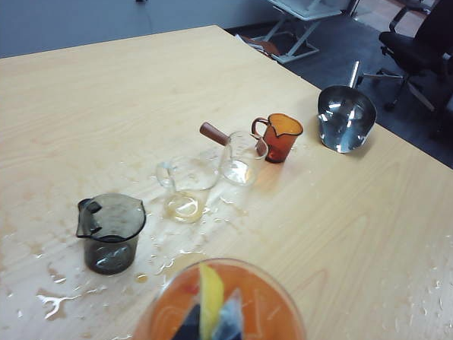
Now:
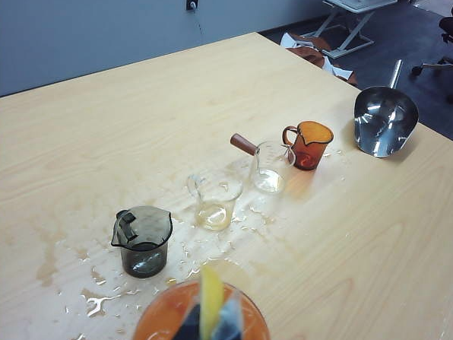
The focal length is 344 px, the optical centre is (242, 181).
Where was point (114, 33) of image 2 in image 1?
[55, 19]
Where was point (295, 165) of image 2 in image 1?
[265, 157]
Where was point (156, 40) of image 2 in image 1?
[102, 30]
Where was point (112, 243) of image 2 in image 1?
[78, 234]
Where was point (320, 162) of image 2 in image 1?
[288, 155]
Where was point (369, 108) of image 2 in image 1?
[330, 106]
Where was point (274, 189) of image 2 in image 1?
[244, 180]
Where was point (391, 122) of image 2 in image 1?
[350, 120]
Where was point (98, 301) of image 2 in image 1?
[57, 302]
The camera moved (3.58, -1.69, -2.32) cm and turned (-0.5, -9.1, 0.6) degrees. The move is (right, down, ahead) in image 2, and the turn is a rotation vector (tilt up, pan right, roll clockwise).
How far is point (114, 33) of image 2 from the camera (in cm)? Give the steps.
Same point in image 1: (55, 19)
Lens distortion: small
Without the rotation = (55, 19) rotated by (0.5, 9.1, -0.6) degrees = (119, 28)
Parallax in x = 119 - 114 = 5 px, too small to triangulate
Estimated depth: about 185.4 cm
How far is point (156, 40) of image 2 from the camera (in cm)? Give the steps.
Same point in image 1: (102, 30)
Lens distortion: small
Without the rotation = (102, 30) rotated by (0.5, 9.1, -0.6) degrees = (160, 35)
Parallax in y = 35 - 40 = -5 px, too small to triangulate
Estimated depth: about 207.9 cm
